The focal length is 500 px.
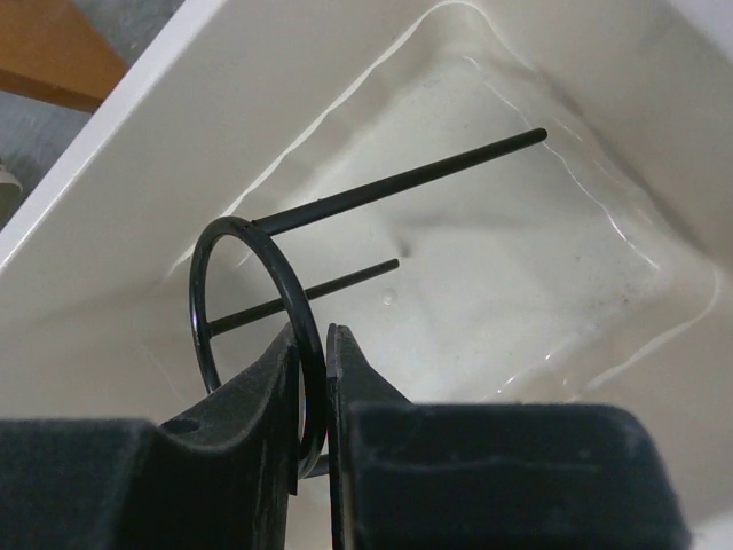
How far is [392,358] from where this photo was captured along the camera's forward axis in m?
0.294

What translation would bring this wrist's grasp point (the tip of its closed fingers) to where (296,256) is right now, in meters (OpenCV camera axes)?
(-0.029, -0.030, 0.154)

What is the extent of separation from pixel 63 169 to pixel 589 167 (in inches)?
9.16

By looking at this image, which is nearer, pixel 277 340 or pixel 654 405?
pixel 277 340

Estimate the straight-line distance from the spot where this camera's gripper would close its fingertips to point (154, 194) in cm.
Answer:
10.9

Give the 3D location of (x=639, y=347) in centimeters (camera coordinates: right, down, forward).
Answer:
(12.1, 3.2, 22.7)

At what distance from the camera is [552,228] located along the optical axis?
0.866 ft

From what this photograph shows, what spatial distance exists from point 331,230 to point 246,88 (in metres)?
0.118

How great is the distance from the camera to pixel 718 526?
0.130m

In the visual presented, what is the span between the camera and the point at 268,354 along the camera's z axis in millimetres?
115

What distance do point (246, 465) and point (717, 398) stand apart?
6.55 inches

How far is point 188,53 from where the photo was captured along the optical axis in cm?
15.4

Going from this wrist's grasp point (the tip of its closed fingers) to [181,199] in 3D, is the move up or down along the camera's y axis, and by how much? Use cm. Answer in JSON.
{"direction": "up", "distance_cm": 5.3}

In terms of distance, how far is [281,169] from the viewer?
263 mm

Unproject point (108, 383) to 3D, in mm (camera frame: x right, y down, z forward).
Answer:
(-135, 56, 251)

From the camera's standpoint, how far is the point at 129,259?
237mm

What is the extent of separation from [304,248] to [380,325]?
66mm

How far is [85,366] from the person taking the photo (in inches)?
9.53

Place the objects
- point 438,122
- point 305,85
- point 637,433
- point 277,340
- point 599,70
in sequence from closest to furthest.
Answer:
1. point 637,433
2. point 277,340
3. point 599,70
4. point 305,85
5. point 438,122

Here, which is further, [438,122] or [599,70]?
[438,122]

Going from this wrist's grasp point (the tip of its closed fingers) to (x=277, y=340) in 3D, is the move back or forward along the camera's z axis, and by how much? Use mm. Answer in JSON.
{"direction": "back", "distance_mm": 24}

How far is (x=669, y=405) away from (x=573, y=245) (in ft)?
0.328

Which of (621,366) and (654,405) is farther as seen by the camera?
(621,366)

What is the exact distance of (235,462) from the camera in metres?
0.057

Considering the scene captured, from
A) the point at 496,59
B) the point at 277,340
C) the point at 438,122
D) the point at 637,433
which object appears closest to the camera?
the point at 637,433

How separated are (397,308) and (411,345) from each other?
0.074 ft

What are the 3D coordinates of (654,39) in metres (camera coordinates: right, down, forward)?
(0.076, -0.063, 0.135)
